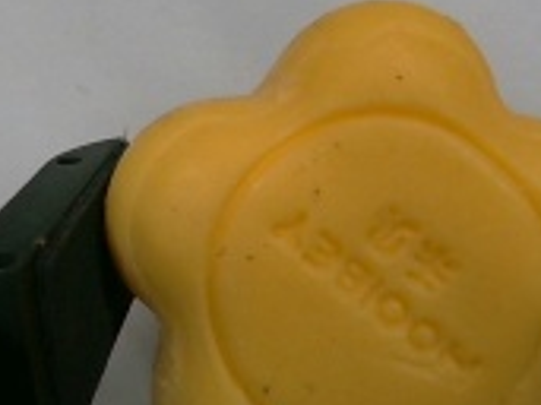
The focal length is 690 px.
Q1. How far is pixel x=251, y=229 from where the picture was taken?
A1. 7.0 cm

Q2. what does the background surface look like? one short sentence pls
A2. It's a plain, light grey or whitish surface.

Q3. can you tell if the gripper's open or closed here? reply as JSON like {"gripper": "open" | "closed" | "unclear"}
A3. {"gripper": "unclear"}

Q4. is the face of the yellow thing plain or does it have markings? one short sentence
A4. It has raised or stamped lettering on its face.

